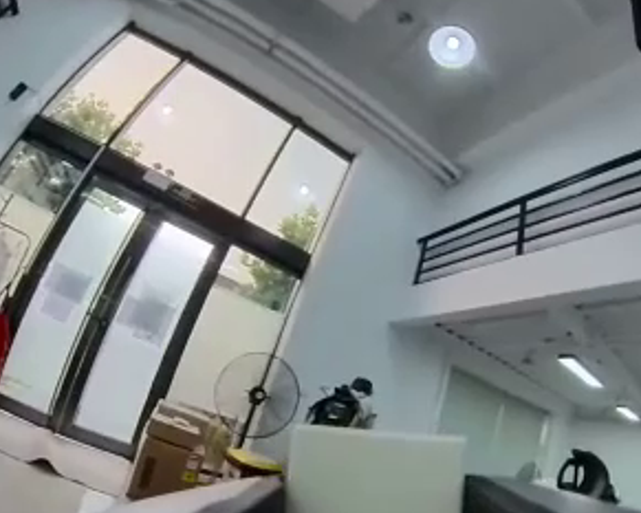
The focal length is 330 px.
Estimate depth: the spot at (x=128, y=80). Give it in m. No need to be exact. 3.62
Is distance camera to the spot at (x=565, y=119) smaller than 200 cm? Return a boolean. False
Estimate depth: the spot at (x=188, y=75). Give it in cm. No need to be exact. 398
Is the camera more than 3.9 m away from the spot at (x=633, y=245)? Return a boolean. False
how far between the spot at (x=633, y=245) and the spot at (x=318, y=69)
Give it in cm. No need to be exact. 382
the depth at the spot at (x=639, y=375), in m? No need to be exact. 2.87
